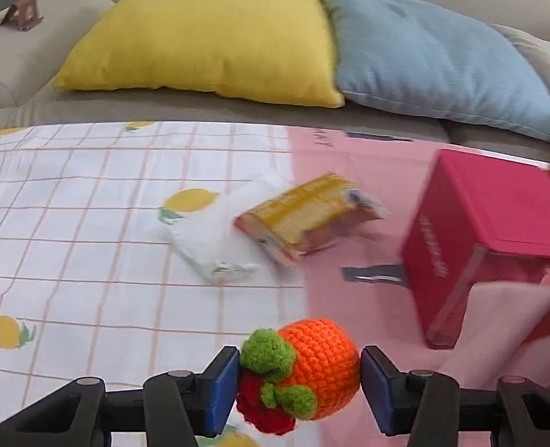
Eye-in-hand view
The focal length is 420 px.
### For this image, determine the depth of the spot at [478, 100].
56.8 centimeters

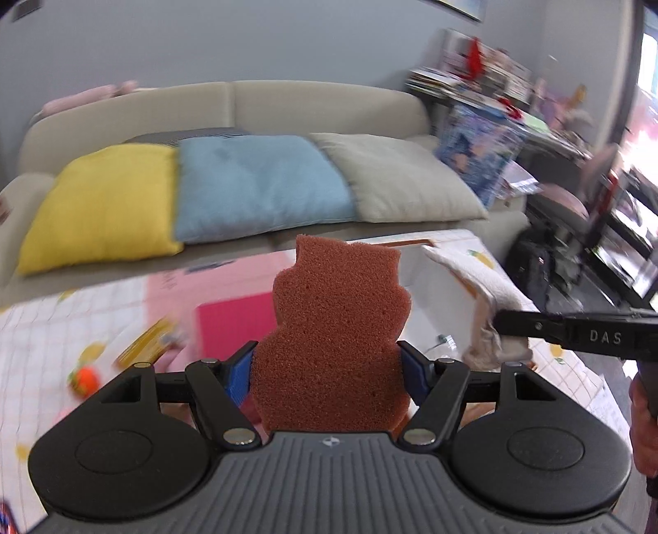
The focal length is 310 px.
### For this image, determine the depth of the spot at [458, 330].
48.4 centimeters

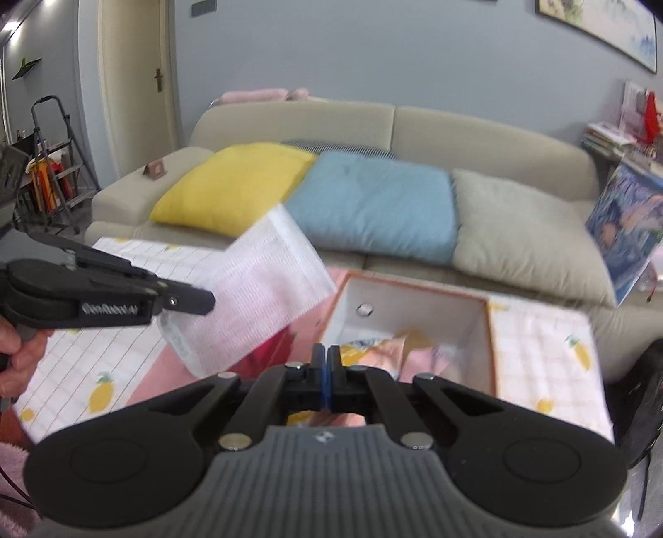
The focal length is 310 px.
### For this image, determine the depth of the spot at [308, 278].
25.6 centimeters

